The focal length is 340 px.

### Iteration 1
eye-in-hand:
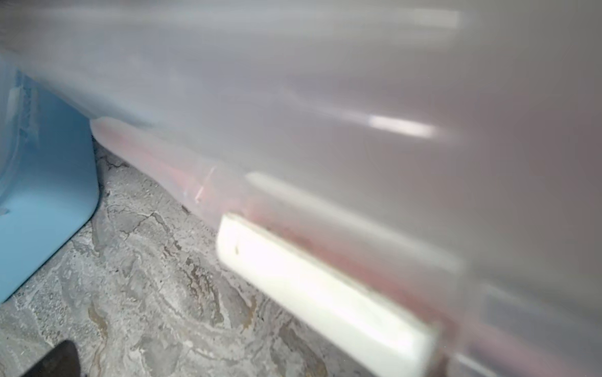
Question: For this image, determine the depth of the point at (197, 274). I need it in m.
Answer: The camera is 0.190 m from the point at (197, 274).

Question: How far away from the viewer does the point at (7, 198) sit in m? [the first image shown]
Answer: Somewhere near 0.193 m.

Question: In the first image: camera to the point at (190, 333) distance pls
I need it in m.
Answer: Somewhere near 0.178 m.


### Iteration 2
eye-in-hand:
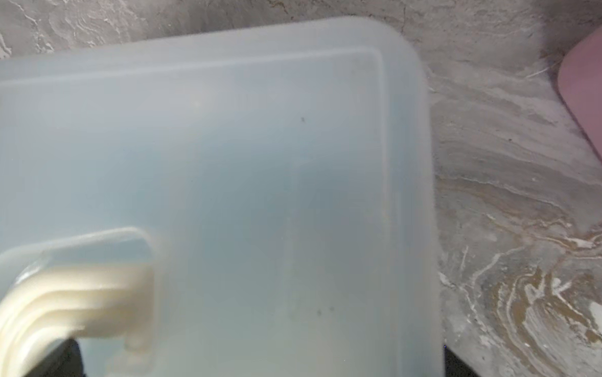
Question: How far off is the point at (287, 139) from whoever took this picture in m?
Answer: Close to 0.101 m.

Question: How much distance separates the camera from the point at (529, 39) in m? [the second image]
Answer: It's 0.190 m away.


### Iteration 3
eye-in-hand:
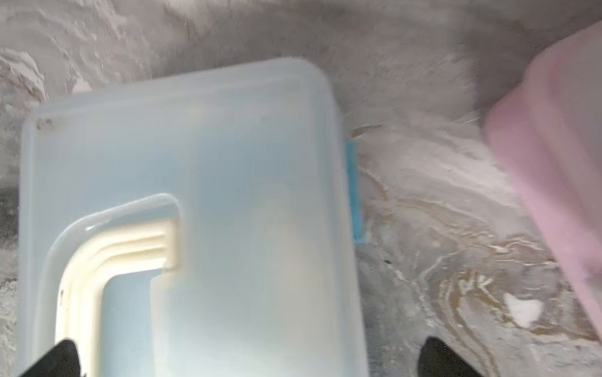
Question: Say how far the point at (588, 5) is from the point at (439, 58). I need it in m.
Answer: approx 0.107 m

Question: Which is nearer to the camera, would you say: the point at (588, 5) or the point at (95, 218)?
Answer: The point at (95, 218) is in front.

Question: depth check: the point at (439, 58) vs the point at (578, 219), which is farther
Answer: Looks like the point at (439, 58).

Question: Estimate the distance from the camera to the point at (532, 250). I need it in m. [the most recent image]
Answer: 0.250 m.

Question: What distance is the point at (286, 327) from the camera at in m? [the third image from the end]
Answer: About 0.159 m from the camera.

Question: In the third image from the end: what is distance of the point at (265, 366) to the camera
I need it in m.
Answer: It's about 0.156 m away.

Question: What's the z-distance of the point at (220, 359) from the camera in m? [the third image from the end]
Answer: 0.166 m.

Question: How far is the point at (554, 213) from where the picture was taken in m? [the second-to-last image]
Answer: Its depth is about 0.186 m.

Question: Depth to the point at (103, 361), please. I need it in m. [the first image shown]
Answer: It's 0.195 m away.

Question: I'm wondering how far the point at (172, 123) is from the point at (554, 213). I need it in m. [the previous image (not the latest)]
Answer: They're about 0.184 m apart.

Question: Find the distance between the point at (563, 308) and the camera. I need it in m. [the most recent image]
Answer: Estimated at 0.247 m.

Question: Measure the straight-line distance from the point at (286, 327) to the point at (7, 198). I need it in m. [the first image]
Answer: The distance is about 0.187 m.

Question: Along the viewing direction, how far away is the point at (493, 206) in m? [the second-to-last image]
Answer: I'd say 0.188 m.

